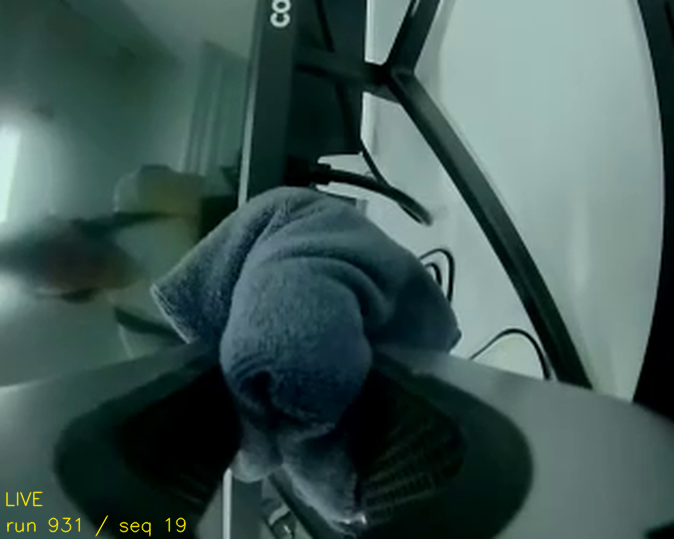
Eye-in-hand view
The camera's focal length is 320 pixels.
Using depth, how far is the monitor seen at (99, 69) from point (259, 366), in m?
3.08 m
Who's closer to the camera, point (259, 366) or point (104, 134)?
Point (259, 366)
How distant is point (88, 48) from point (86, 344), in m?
2.61 m
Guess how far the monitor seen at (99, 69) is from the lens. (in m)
1.88 m
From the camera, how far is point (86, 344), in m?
2.43 m
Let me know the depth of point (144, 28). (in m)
1.99 m
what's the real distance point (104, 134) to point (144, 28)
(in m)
1.04 m
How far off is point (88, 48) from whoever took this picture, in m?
1.79 m
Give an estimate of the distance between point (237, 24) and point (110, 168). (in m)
1.58 m
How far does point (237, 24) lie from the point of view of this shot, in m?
1.95 m
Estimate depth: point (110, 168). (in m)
2.15 m
